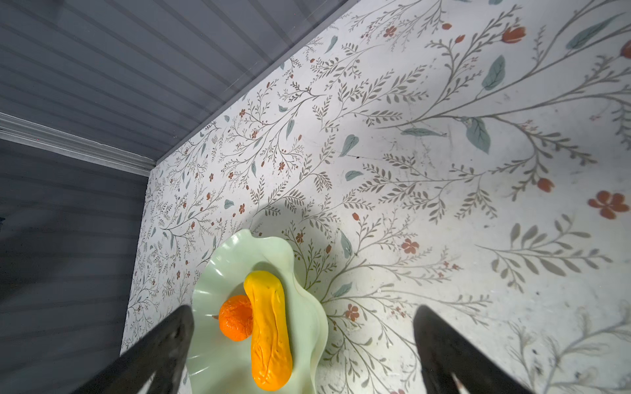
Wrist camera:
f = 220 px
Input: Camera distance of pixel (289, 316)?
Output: The camera is 27.7 centimetres from pixel (289, 316).
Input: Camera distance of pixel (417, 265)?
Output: The camera is 20.8 centimetres from pixel (417, 265).
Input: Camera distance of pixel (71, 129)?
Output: The camera is 60.7 centimetres from pixel (71, 129).
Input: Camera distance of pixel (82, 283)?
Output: The camera is 59.9 centimetres from pixel (82, 283).
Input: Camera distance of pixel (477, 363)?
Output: The camera is 6.4 centimetres from pixel (477, 363).
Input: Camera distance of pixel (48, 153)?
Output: The camera is 60.9 centimetres from pixel (48, 153).
